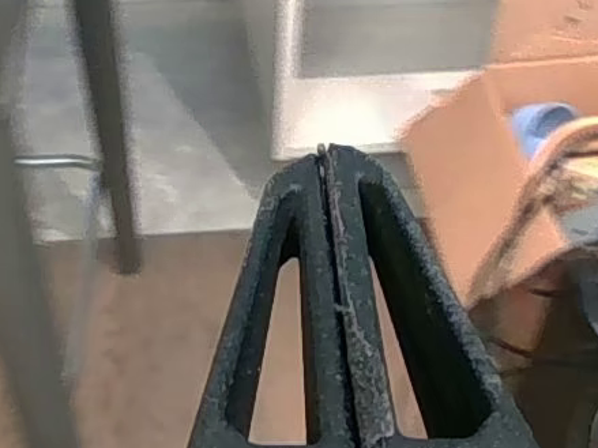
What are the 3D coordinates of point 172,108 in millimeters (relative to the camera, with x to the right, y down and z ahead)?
(-192, -174, 1311)

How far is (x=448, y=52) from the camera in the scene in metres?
1.287

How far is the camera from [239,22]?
1.497m

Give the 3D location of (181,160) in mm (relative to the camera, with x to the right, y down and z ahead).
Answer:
(-165, -90, 1222)

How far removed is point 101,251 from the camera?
108.8 centimetres

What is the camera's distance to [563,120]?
1.043 m

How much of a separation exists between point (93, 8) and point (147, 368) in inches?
15.50

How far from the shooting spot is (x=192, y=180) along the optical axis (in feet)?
3.920

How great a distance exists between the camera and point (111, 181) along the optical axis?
0.952 meters

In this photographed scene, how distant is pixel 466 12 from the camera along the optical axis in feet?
4.472

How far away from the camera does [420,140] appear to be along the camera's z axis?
1.042 meters

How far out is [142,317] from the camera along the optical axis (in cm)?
101.8

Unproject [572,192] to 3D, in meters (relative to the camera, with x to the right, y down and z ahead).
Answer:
(0.274, -0.032, 0.896)
